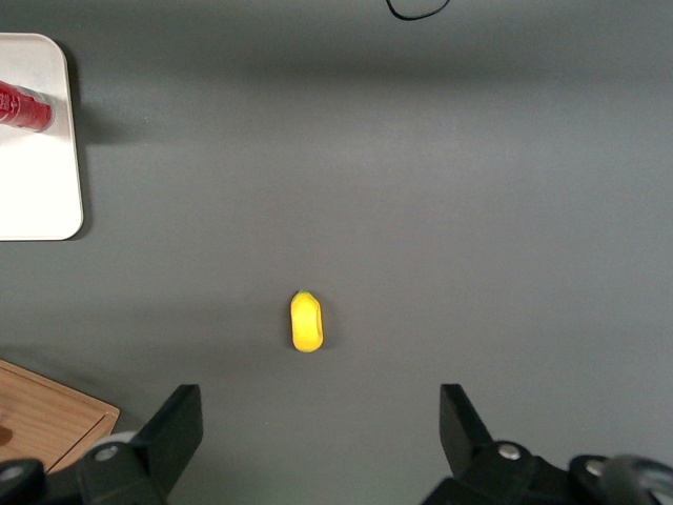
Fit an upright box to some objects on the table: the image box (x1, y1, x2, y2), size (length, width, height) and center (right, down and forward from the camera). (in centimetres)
yellow object: [290, 291, 323, 352]; [8.0, 4.1, 4.7]; [-4.2, 9.7, 57.8] cm

